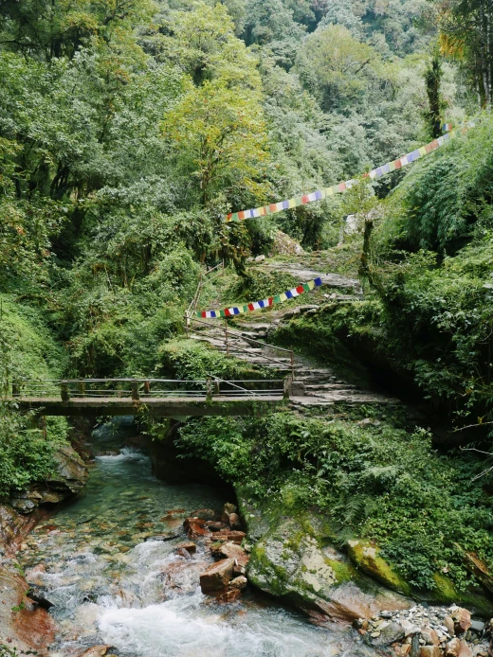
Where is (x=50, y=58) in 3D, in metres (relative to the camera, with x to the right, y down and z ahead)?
(-9.17, -12.67, 22.22)

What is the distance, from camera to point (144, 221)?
1742 centimetres

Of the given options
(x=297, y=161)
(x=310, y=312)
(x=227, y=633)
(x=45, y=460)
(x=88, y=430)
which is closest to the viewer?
(x=227, y=633)

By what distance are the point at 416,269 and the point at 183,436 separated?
6.90 meters

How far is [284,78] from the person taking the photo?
96.5ft

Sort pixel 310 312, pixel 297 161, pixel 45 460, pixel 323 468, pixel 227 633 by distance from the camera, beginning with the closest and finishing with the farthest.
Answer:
pixel 227 633 < pixel 323 468 < pixel 45 460 < pixel 310 312 < pixel 297 161

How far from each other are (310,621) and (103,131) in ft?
64.7

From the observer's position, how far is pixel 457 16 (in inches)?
559

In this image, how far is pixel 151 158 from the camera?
19458 millimetres

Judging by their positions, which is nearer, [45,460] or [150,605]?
[150,605]

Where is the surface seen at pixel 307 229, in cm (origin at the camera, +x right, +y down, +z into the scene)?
(316, -510, 2426)

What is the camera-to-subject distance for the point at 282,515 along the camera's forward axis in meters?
8.93

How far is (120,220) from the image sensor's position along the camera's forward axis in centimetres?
1792

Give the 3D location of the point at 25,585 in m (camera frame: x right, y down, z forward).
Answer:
(-3.74, 4.35, 7.96)

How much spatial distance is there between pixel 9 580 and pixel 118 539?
237 centimetres

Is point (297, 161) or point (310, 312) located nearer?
point (310, 312)

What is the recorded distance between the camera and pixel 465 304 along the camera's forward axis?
8902 mm

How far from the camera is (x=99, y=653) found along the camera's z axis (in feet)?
21.6

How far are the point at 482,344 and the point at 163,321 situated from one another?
30.4ft

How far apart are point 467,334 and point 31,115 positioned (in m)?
15.8

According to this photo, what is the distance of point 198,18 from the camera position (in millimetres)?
23799

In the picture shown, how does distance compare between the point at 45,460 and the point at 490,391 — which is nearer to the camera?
the point at 490,391

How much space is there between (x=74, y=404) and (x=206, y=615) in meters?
5.50
